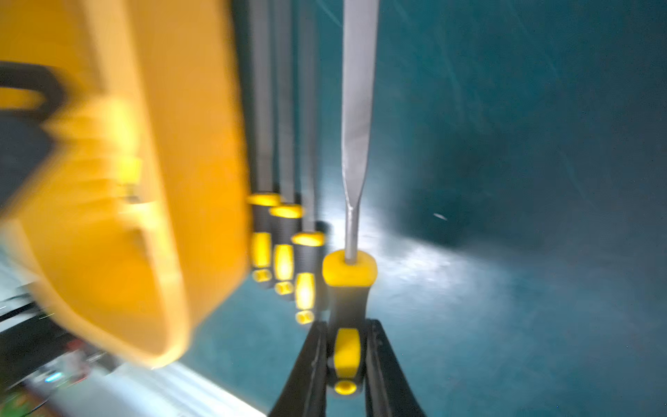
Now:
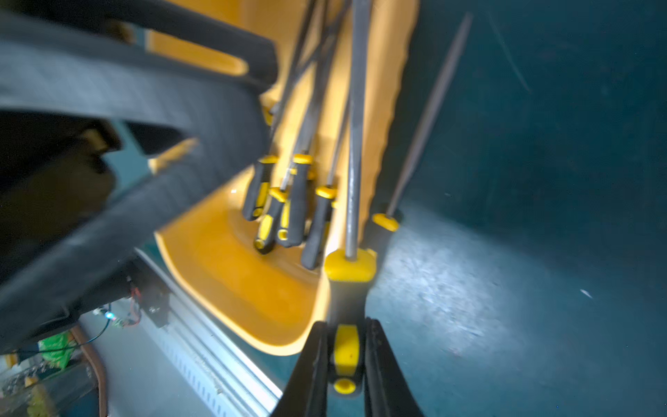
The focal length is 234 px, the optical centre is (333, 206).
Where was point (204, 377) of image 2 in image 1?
[165, 409]
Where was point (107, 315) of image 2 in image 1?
[55, 375]
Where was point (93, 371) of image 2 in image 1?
out of view
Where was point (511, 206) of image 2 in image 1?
hidden
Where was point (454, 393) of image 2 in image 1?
hidden
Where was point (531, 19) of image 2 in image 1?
out of view
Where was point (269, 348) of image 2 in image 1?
[160, 359]
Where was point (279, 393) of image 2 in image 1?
[234, 401]
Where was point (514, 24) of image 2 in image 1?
out of view
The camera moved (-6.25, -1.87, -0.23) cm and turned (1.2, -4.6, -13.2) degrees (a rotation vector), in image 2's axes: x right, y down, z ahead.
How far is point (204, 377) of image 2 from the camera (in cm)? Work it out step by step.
In image 1: (165, 409)
Lens distortion: small, but non-square pixels can throw off triangulation
Depth by eye ~ 29.8 cm
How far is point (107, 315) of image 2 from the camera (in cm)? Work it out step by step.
In image 1: (55, 375)
Lens distortion: small, but non-square pixels can throw off triangulation
Depth by eye ~ 35.5 cm
